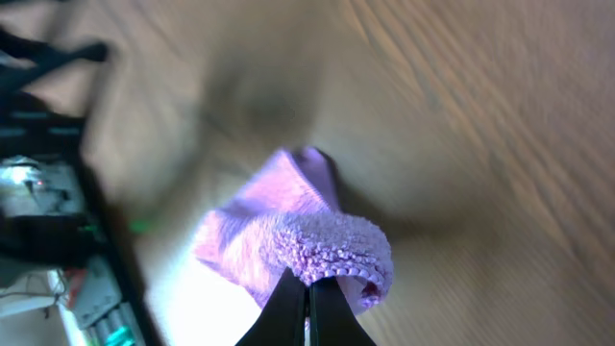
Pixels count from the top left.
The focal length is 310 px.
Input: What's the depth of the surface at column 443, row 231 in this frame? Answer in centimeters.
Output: 27.6 centimeters
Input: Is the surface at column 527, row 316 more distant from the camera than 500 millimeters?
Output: no
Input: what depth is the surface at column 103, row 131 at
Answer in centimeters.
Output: 43.0 centimeters
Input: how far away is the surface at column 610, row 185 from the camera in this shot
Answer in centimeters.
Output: 24.3 centimeters
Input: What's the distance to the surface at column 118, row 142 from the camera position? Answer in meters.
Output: 0.417 meters
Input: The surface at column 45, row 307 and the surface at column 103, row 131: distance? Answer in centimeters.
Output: 22.8 centimeters
